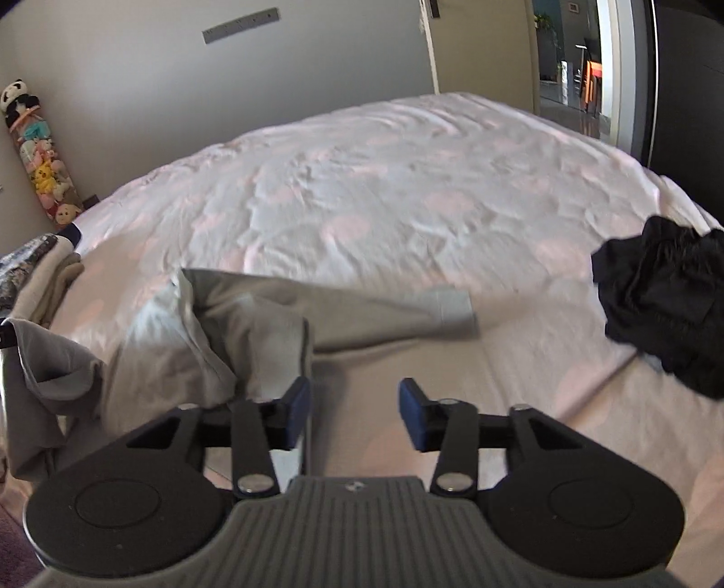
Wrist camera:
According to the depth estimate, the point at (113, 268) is 0.54 metres from the camera.
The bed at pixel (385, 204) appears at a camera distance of 0.48 metres.
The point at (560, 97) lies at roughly 2.93 metres from the camera.
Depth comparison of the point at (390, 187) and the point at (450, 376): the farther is the point at (390, 187).
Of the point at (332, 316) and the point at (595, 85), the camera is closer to the point at (332, 316).
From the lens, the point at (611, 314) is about 0.25 metres away.
